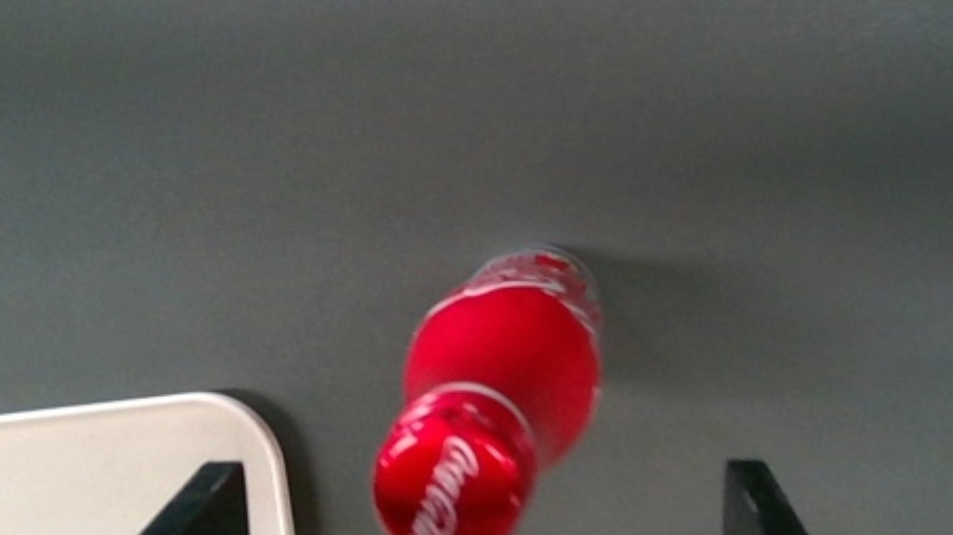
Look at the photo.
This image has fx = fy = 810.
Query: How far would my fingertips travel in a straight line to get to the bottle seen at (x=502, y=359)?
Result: Approximately 0.023 m.
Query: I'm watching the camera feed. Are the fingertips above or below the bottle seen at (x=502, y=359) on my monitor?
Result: Below.
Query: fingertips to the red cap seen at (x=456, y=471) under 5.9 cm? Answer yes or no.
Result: Yes.
